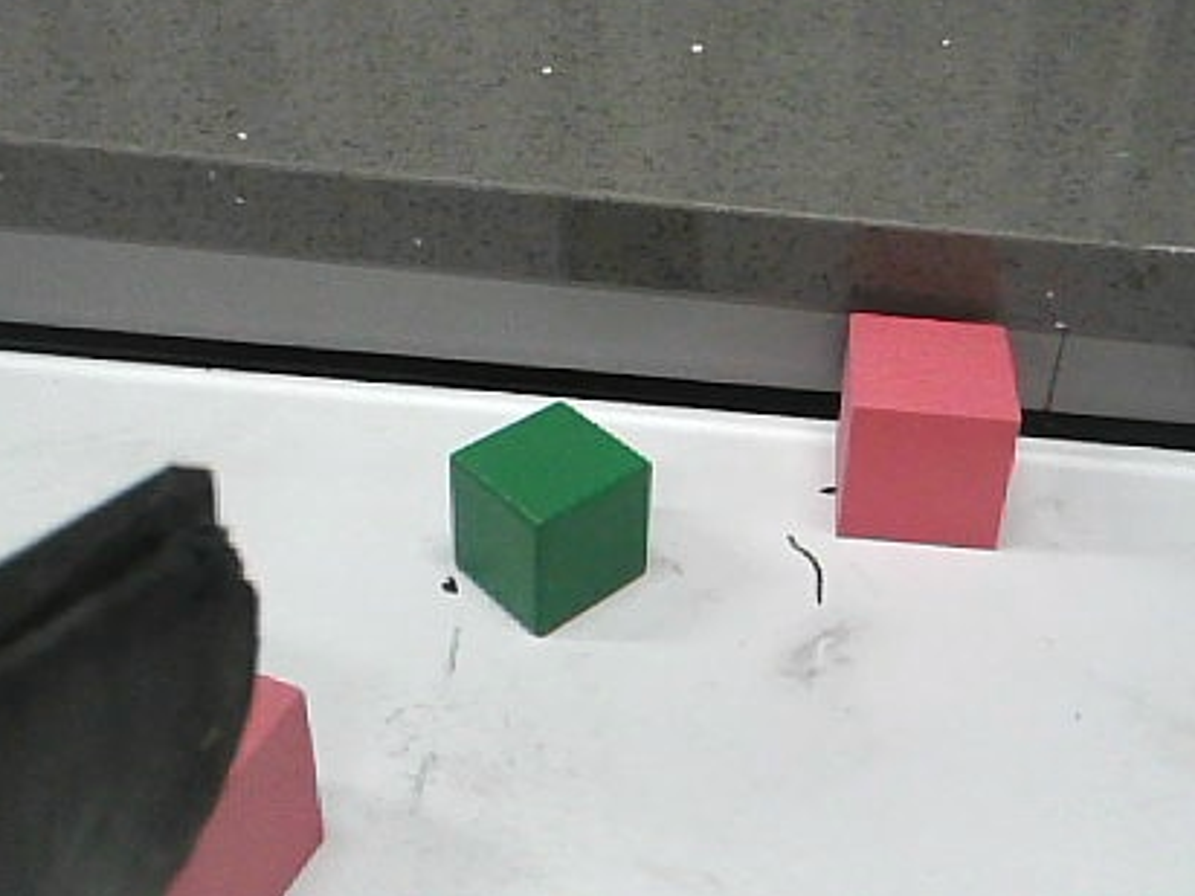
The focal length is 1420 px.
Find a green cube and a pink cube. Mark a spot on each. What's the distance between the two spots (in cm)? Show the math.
Green cube: pixel (546, 511), depth ~ 44.8 cm
Pink cube: pixel (230, 842), depth ~ 34.8 cm
Difference in the image plane ~ 8.7 cm
Depth difference = 44.8 - 34.8 = 10.0 cm
Total distance = sqrt(difference in the image plane**2 + depth difference**2) = sqrt(8.7**2 + 10.0**2) = 13.3 cm
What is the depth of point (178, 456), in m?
0.53
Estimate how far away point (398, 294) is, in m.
0.56
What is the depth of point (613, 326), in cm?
56.8
